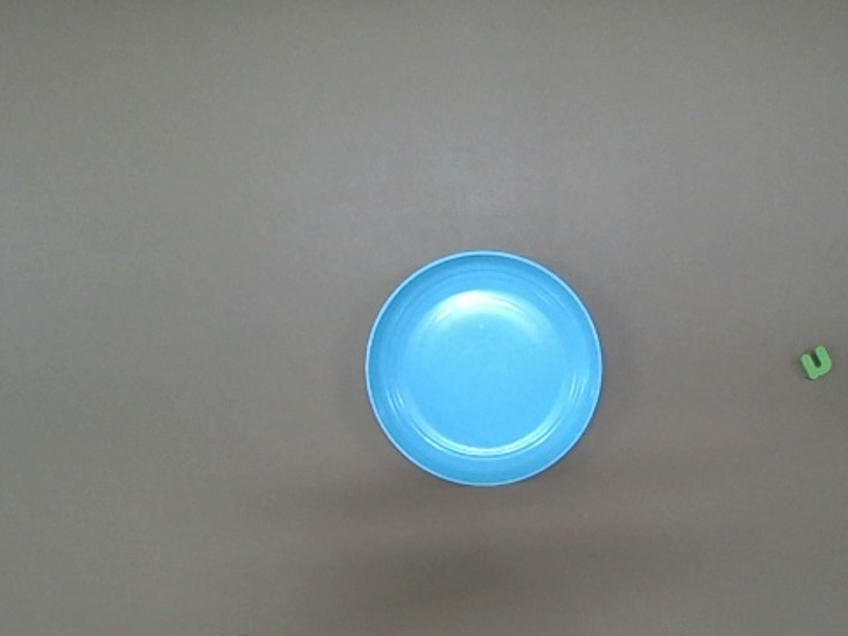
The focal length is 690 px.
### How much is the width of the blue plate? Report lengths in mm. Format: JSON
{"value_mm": 197}

